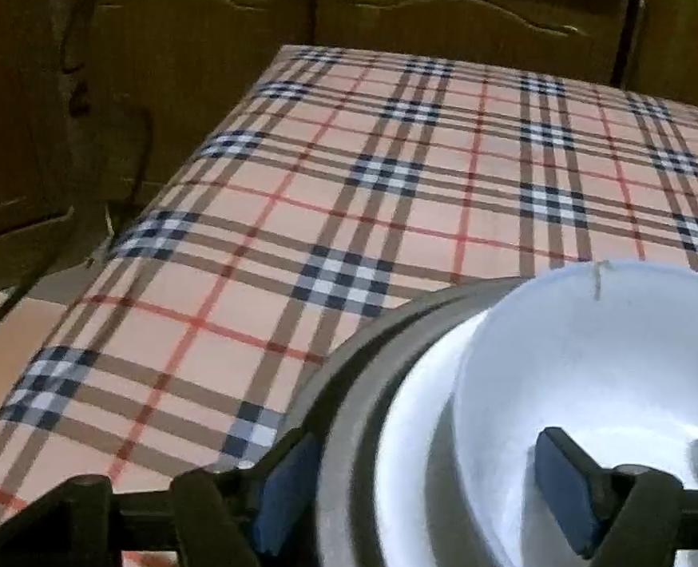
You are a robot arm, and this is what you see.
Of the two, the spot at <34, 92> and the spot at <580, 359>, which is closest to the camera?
the spot at <580, 359>

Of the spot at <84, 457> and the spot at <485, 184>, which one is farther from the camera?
the spot at <485, 184>

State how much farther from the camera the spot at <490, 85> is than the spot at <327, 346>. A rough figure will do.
23 cm

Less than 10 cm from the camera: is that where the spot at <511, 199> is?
no

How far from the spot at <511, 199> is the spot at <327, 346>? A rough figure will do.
16 cm

